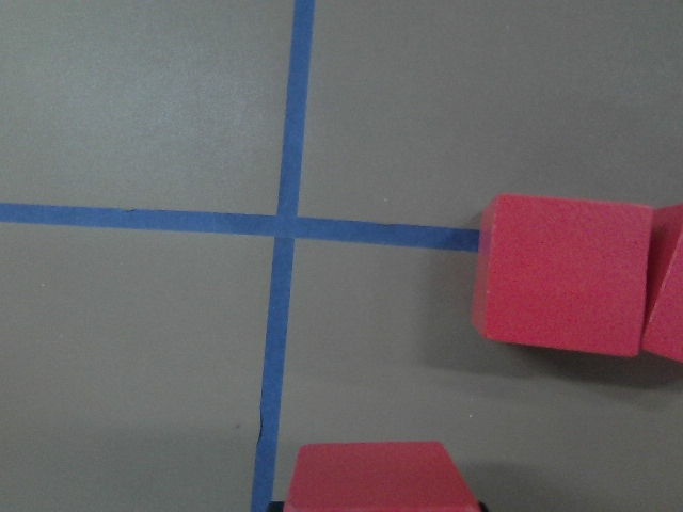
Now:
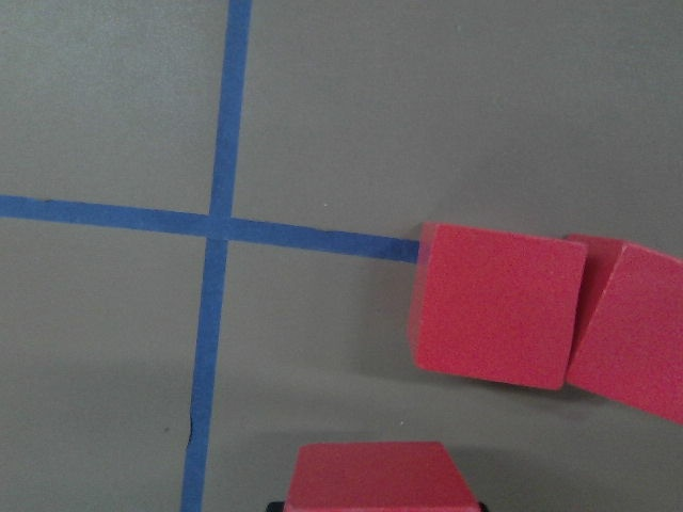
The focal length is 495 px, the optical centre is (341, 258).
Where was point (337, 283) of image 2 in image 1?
[400, 274]
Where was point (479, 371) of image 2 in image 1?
[551, 339]
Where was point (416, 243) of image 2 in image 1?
[476, 231]
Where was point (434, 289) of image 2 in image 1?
[500, 258]
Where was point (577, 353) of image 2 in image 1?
[653, 318]
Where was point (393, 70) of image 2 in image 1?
[445, 71]
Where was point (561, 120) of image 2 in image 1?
[615, 104]
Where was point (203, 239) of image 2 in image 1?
[271, 238]
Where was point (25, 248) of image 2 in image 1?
[110, 254]
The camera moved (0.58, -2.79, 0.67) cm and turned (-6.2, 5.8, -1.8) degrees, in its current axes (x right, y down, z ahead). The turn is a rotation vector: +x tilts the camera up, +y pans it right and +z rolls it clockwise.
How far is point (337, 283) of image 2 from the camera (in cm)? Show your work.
Same point in image 1: (400, 274)
Lens distortion: small
With the camera's turn undone = (400, 274) rotated by (6.2, -5.8, 1.8) degrees = (350, 221)
Shift in y = 221 - 283 = -62 px
Pixels from centre = 221 - 258 = -37 px
Depth = (focal length · move down - pixels from centre · move ahead) / shift = (495 · (-2.79) - (-37) · 0.67) / (-62) = (-1381.05 - (-24.79)) / (-62) = -1356.26 / (-62) = 21.9 cm
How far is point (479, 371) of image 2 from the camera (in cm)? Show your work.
Same point in image 1: (551, 339)
Lens distortion: small
With the camera's turn undone = (551, 339) rotated by (6.2, -5.8, 1.8) degrees = (490, 288)
Shift in y = 288 - 371 = -83 px
Pixels from centre = 288 - 258 = 30 px
Depth = (focal length · move down - pixels from centre · move ahead) / shift = (495 · (-2.79) - 30 · 0.67) / (-83) = (-1381.05 - 20.1) / (-83) = -1401.15 / (-83) = 16.9 cm
